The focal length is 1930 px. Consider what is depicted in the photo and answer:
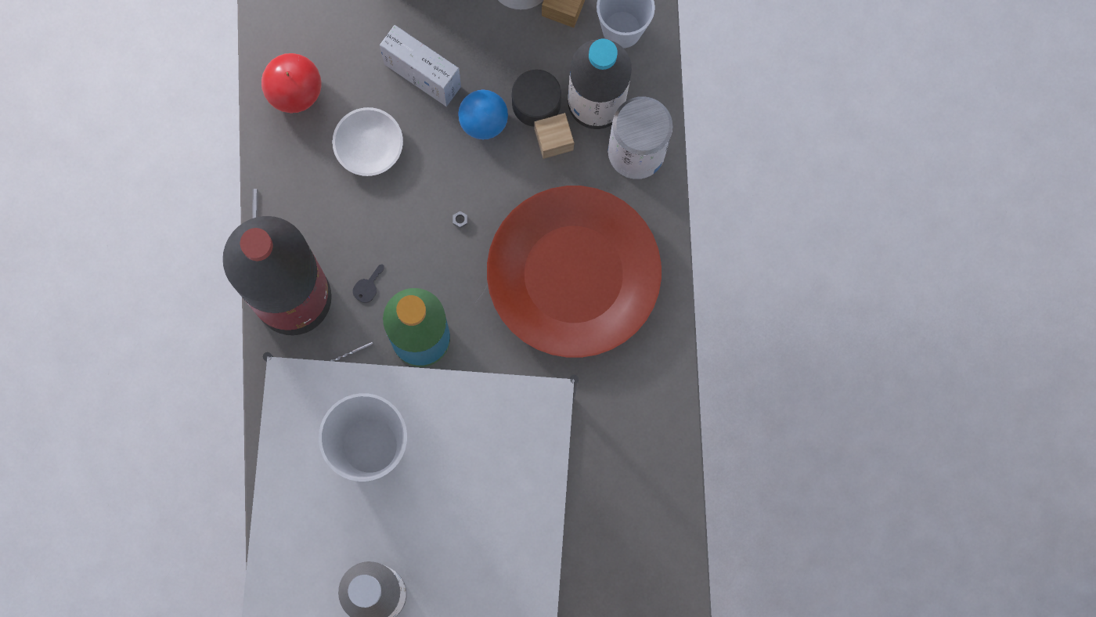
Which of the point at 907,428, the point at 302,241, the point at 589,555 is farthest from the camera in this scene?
the point at 907,428

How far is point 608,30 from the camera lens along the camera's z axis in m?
2.17

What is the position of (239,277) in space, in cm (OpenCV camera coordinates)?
(-31.1, -3.1, 194.4)

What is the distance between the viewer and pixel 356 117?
7.281ft

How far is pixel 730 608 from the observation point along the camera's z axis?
292.4 centimetres

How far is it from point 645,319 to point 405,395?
0.32 meters

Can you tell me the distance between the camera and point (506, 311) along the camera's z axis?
217.6 centimetres

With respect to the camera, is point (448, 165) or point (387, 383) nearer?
point (387, 383)

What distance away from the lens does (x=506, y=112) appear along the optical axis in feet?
7.21

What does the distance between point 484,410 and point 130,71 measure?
4.266 ft

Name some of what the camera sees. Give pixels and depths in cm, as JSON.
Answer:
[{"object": "bottle", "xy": [598, 82], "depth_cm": 208.3}, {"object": "box", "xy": [420, 65], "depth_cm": 216.4}]

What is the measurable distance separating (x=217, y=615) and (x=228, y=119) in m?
0.77

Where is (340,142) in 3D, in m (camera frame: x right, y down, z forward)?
(-0.238, -0.191, 2.216)

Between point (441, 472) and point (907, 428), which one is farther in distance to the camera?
point (907, 428)

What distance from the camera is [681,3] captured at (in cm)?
308.0

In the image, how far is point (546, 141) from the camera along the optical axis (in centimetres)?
219.3

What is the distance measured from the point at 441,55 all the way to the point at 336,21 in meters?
0.13

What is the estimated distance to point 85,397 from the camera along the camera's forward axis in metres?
2.96
